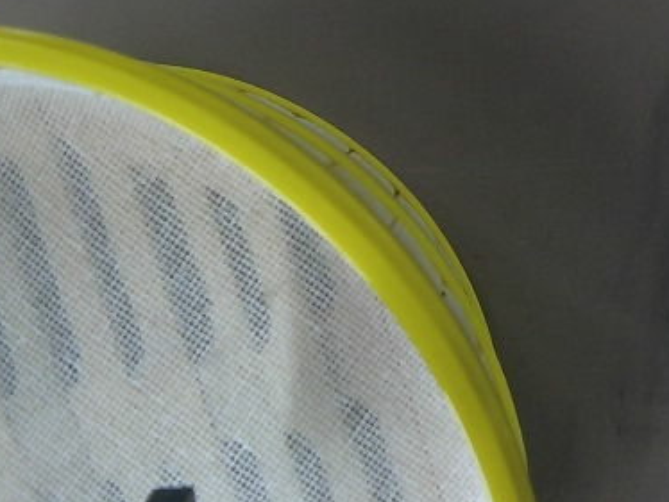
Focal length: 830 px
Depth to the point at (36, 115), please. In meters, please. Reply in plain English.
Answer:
The distance from the camera to the point at (36, 115) is 0.172 m.
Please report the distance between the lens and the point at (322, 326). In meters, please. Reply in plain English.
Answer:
Seen from the camera, the point at (322, 326) lies at a depth of 0.171 m.
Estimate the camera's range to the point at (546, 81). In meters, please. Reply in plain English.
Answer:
The picture puts the point at (546, 81) at a depth of 0.244 m.
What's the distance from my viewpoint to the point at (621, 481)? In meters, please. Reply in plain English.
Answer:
The point at (621, 481) sits 0.258 m from the camera.
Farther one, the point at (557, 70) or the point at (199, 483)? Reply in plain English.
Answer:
Between the point at (557, 70) and the point at (199, 483), the greater distance from the camera belongs to the point at (557, 70).
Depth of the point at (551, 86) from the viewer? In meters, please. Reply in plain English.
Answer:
The distance from the camera to the point at (551, 86) is 0.244 m.
